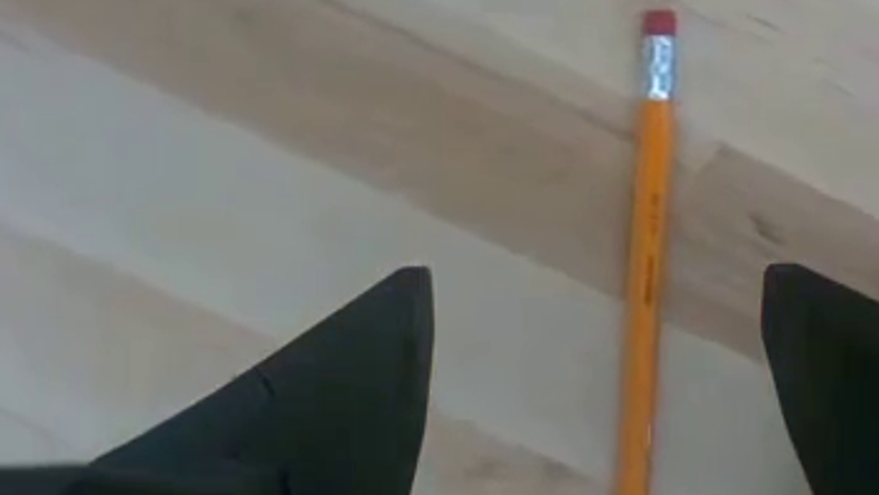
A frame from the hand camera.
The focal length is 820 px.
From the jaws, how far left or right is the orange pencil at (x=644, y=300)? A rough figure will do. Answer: Right by 19 mm
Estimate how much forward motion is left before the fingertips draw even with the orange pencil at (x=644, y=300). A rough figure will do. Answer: Roughly 73 mm
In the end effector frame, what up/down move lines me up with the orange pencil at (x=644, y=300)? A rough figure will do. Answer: Down by 44 mm
